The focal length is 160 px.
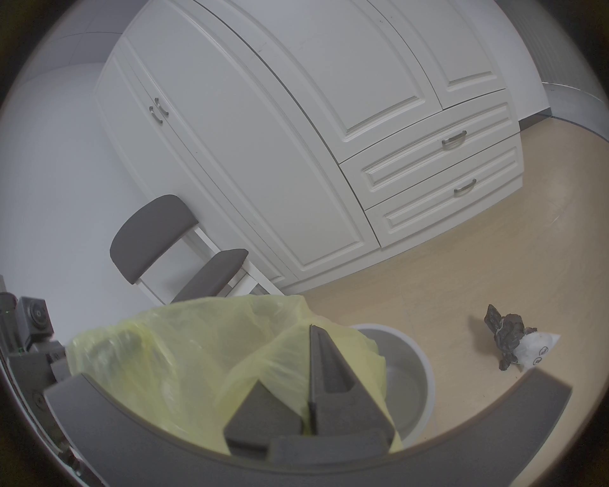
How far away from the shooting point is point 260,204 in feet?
1.92

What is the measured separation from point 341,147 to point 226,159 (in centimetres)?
38.6

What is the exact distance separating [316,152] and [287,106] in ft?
0.55

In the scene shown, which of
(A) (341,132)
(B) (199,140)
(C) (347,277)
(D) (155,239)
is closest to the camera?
(A) (341,132)

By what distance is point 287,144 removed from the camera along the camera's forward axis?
45.9 cm

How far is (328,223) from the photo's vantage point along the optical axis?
597 mm

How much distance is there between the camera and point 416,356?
7.07 inches

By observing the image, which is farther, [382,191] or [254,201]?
[254,201]

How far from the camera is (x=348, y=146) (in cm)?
44.2

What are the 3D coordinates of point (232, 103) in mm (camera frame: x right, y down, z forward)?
(-226, -441, 393)

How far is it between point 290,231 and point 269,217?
97mm

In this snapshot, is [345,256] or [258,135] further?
[345,256]

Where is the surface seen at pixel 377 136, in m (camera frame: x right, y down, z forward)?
(0.219, -0.320, 0.413)

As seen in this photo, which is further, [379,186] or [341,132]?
[379,186]

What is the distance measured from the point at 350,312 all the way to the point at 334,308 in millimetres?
82

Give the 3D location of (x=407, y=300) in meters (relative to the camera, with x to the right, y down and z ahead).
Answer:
(0.342, 0.188, 0.477)

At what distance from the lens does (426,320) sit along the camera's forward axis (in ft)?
1.27

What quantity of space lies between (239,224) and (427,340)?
0.75 m

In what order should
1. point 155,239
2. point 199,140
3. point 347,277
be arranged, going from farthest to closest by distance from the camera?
point 347,277
point 155,239
point 199,140

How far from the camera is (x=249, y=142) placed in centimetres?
46.5

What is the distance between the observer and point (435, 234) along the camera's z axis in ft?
1.87

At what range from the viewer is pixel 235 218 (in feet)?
2.07

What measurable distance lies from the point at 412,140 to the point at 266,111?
1.484ft
